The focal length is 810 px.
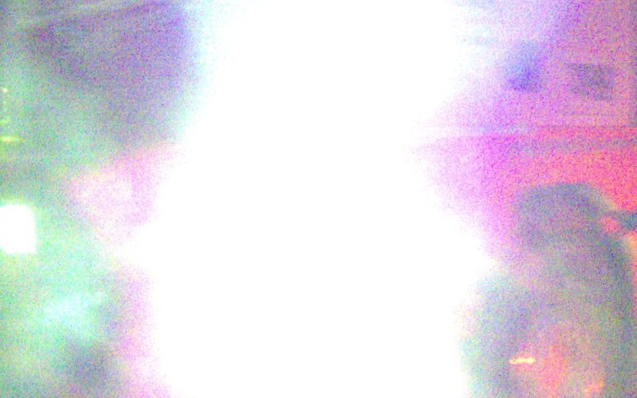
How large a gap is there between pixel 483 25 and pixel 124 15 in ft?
5.59

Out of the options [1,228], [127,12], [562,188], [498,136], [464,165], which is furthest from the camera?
[1,228]

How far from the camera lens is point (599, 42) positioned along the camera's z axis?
341cm

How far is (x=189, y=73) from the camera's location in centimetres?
323

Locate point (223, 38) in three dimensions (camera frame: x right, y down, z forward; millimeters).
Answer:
(-366, -597, 3090)

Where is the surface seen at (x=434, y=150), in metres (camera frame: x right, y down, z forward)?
(0.40, -0.16, 2.82)

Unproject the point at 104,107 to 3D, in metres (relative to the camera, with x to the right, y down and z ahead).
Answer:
(-1.05, -0.43, 3.97)

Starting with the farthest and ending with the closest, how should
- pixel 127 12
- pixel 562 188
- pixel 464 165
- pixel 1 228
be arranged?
pixel 1 228 > pixel 127 12 > pixel 562 188 > pixel 464 165

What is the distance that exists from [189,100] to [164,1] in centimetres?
48

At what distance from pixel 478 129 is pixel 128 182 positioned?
5.83 ft

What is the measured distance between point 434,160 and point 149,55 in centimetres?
146

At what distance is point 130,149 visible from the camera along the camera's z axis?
12.4ft

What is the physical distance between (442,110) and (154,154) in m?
1.37

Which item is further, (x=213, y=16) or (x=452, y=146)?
(x=213, y=16)

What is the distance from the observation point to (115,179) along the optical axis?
12.9 ft

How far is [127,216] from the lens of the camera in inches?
149

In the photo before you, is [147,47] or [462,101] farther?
[147,47]

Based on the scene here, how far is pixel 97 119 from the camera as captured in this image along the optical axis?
4.07 m

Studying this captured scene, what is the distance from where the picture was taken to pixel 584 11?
330 centimetres

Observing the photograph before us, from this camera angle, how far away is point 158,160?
11.6ft

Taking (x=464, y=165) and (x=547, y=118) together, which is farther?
(x=547, y=118)

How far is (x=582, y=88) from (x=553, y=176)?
0.42m

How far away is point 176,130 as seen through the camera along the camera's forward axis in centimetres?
341
